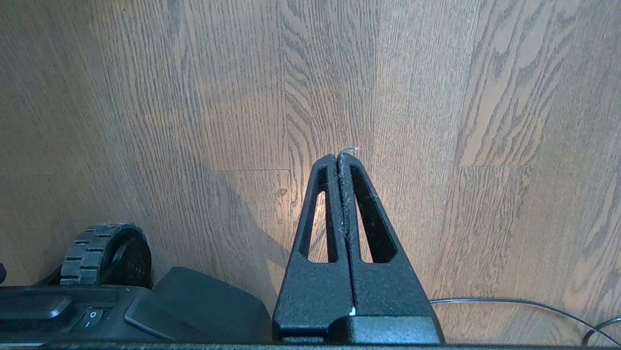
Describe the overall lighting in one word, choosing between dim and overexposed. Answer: Dim
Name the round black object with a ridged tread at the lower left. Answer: It is a wheel with a treaded black tyre.
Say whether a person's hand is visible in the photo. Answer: No, there isn't one.
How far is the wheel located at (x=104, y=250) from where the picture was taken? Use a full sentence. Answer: The z-distance from the camera to the wheel located at (x=104, y=250) is 43.3cm.
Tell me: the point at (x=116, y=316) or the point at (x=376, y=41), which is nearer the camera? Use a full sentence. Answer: In the comparison between the point at (x=116, y=316) and the point at (x=376, y=41), the closer to the camera is the point at (x=116, y=316).
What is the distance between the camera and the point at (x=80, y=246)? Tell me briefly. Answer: The point at (x=80, y=246) sits 43.5cm from the camera.
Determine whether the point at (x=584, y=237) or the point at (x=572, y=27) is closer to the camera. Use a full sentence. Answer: Looking at the point at (x=584, y=237) and the point at (x=572, y=27), the camera sits closer to the point at (x=572, y=27).
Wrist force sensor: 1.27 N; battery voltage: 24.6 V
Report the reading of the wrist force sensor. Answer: 1.27 N
